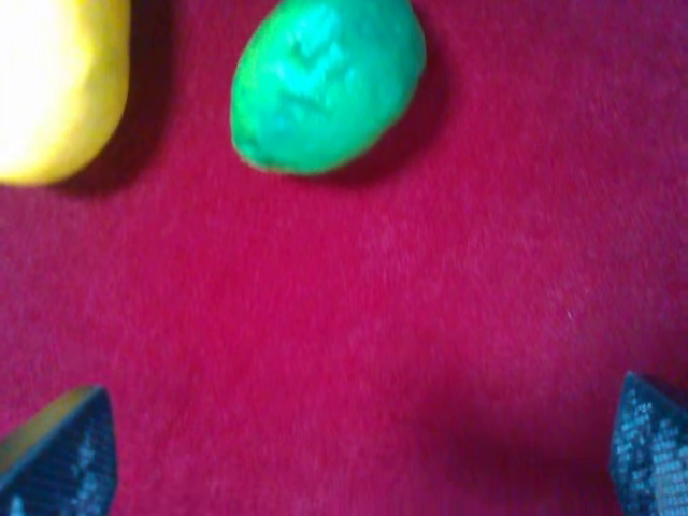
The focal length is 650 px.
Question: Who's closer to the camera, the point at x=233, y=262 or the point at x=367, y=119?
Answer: The point at x=367, y=119

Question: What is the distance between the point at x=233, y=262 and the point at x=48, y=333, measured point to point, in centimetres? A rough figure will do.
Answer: About 9cm

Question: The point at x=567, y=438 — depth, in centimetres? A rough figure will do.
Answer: About 32cm

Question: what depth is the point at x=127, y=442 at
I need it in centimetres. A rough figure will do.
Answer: About 31cm

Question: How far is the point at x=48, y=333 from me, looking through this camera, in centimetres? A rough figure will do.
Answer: About 30cm

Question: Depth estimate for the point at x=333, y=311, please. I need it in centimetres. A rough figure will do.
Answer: About 30cm

